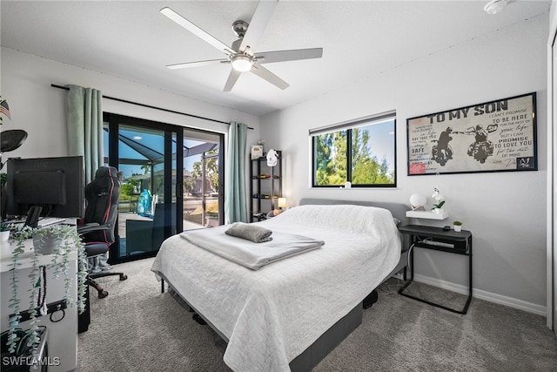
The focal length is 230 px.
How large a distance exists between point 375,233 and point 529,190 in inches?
54.7

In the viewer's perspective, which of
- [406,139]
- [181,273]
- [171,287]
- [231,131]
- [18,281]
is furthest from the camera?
[231,131]

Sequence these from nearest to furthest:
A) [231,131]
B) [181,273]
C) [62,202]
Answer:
[62,202] < [181,273] < [231,131]

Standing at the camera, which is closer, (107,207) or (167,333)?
(167,333)

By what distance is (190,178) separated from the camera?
5.17 metres

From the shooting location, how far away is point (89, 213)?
7.78 feet

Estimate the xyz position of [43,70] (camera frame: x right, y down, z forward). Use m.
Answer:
(-2.77, -1.36, 2.74)

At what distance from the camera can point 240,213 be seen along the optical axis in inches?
173

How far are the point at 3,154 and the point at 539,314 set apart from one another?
216 inches

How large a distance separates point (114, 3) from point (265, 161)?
10.5ft

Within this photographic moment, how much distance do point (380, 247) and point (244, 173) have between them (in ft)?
9.75

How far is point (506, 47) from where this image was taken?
2.20 m

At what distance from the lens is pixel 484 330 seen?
180cm

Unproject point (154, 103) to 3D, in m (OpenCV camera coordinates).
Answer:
(-1.90, -1.27, 3.56)

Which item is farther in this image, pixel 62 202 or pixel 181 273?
pixel 181 273

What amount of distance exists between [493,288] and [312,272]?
6.94 feet

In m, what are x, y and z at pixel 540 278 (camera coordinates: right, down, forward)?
(2.30, 0.81, 2.05)

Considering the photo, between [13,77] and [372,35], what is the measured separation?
3890mm

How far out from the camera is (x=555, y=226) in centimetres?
175

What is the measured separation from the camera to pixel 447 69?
2.54 meters

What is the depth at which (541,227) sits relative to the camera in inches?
80.3

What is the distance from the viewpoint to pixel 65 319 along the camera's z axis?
4.50ft
